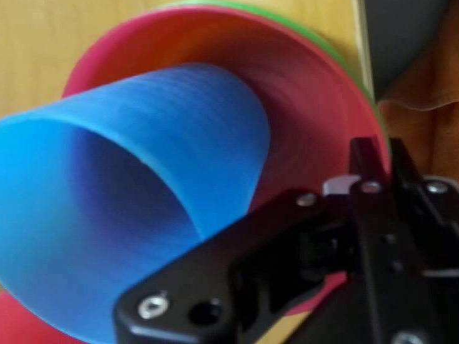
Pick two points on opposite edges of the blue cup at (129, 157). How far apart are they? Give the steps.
Actual size: about 11.1 cm
Edge pixels: (1, 283), (221, 68)
Apparent size = sqrt((221 - 1)^2 + (283 - 68)^2) = 308 px
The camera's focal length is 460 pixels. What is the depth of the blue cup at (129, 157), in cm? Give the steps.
Distance from the camera = focal length * actual size / apparent size = 460 * 11.1 / 308 = 16.6 cm
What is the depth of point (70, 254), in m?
0.168
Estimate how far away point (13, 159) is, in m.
0.157
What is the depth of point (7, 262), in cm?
15.4
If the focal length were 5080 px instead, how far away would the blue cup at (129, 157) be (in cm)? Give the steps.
Distance from the camera = focal length * actual size / apparent size = 5080 * 11.1 / 308 = 183.1 cm
